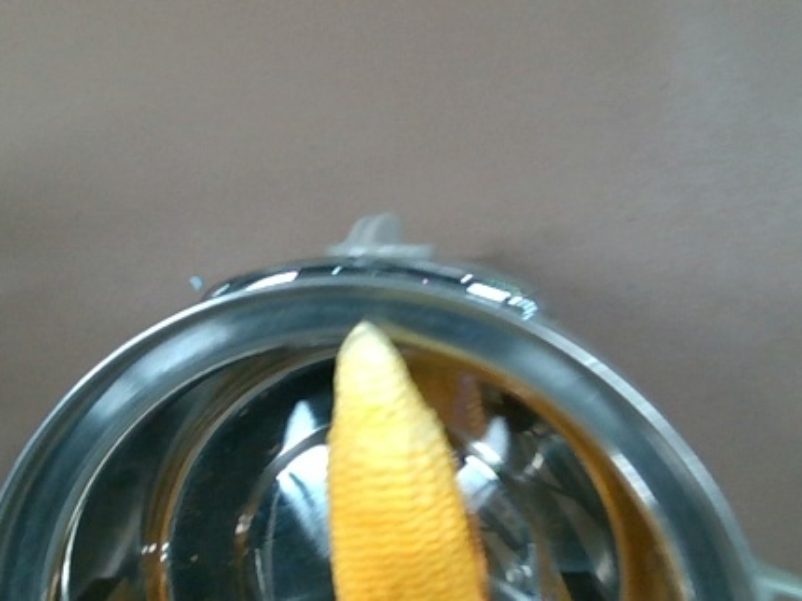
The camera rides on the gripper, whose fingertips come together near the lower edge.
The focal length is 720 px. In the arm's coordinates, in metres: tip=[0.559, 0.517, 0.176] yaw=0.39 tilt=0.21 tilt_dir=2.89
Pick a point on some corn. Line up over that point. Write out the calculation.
Corn: pixel (413, 562)
Where the gripper would land: (384, 529)
Gap right in the picture ≈ 0.008 m
Gap up in the picture ≈ -0.010 m
Picture right, in the arm's axes = (cos(yaw), sin(yaw)) = (cos(0.39), sin(0.39)) = (0.925, 0.380)
Picture up, in the arm's axes = (-sin(yaw), cos(yaw)) = (-0.380, 0.925)
Move = gap right * picture right + gap up * picture up = 0.008 * (0.925, 0.380) + (-0.010) * (-0.380, 0.925) = (0.011, -0.006) m
Goal = tip + move = (0.559, 0.517) + (0.011, -0.006) = (0.570, 0.511) m
Distance to move = sqrt(0.011^2 + (-0.006)^2) = 0.013 m
Lined up before moving (within 0.02 m)? 0.013 < 0.02, so yes
